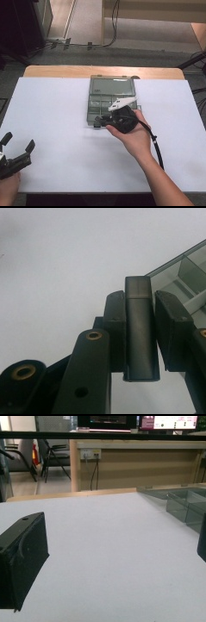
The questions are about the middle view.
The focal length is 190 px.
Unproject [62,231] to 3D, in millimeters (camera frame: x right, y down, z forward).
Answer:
(-61, -124, 301)

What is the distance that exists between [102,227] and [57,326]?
0.560 ft

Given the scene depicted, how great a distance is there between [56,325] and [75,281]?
0.063 metres

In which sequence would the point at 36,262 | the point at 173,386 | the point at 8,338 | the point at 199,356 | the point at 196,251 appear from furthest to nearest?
the point at 36,262 > the point at 8,338 > the point at 196,251 > the point at 173,386 > the point at 199,356

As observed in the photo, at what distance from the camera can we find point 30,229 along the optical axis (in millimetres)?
315

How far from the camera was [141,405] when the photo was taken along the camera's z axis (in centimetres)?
16.8

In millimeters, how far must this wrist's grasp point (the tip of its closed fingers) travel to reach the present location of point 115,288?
128

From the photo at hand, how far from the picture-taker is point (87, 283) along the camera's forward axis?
0.803ft

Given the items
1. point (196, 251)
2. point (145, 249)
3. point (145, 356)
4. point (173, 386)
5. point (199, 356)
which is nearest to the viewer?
point (199, 356)

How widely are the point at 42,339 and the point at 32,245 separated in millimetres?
158

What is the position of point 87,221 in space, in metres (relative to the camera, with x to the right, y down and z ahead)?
(-0.025, -0.144, 0.304)

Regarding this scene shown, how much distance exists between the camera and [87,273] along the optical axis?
0.826 feet

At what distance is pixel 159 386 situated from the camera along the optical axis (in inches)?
6.78

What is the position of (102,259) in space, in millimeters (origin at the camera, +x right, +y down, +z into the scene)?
(0, -70, 259)

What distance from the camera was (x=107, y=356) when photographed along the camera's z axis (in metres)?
0.064

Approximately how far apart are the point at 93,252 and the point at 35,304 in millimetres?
106

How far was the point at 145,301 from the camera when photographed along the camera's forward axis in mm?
111

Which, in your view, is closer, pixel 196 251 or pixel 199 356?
pixel 199 356

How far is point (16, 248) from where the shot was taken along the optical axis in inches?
11.73

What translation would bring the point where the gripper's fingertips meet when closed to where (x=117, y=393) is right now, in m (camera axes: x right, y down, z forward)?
(-0.009, 0.072, 0.067)

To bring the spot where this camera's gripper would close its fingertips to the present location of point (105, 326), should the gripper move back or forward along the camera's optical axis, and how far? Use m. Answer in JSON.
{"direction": "back", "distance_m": 0.029}

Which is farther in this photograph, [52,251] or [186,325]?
[52,251]

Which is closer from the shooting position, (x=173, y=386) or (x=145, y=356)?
(x=145, y=356)

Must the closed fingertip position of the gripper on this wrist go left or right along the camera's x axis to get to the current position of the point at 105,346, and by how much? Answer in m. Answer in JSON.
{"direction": "left", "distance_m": 0.022}

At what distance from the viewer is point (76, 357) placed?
0.064 meters

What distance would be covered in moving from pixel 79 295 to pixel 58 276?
0.045 meters

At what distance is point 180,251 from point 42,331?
204mm
